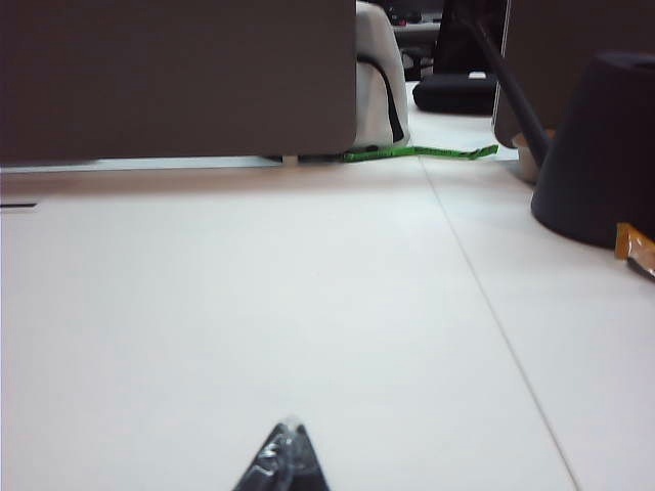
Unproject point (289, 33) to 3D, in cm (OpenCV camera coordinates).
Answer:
(-5.8, -27.8, 61.5)

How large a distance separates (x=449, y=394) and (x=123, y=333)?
251 mm

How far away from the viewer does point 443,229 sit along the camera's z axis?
20.33 inches

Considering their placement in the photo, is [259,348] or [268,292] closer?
[259,348]

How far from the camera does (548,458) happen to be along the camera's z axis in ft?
0.85

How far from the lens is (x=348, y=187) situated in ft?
2.08

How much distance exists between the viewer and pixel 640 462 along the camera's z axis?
255 mm

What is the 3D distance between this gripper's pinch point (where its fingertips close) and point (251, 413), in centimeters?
21.4

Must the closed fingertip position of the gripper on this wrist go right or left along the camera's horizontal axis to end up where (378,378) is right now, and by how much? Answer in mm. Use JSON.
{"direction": "right", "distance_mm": 39}

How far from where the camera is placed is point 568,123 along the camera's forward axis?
483 mm

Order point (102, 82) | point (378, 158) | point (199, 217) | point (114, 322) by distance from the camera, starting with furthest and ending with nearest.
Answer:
point (378, 158) > point (102, 82) > point (199, 217) > point (114, 322)

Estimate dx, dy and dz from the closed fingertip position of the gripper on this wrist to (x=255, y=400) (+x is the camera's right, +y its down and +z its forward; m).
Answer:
(-0.042, 0.065, 0.208)

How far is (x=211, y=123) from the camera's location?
67.6cm

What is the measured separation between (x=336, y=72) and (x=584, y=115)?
0.32m

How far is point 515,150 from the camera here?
2.492 feet

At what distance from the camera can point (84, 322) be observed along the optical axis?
382 millimetres

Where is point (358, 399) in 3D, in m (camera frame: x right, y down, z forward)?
(0.016, 0.101, 0.302)

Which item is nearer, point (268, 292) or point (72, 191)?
point (268, 292)

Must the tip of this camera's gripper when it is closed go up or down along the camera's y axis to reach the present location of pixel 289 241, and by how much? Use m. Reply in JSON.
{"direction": "up", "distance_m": 0.039}

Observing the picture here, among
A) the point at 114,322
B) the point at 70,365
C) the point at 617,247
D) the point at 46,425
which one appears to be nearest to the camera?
the point at 46,425

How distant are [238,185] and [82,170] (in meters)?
0.27

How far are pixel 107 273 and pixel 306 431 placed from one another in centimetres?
27.8

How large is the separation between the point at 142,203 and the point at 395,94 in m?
0.42

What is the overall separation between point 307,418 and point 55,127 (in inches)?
24.25

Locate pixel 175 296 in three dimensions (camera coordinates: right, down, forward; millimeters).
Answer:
(-140, 46, 414)

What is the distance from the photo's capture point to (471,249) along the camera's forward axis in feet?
1.55
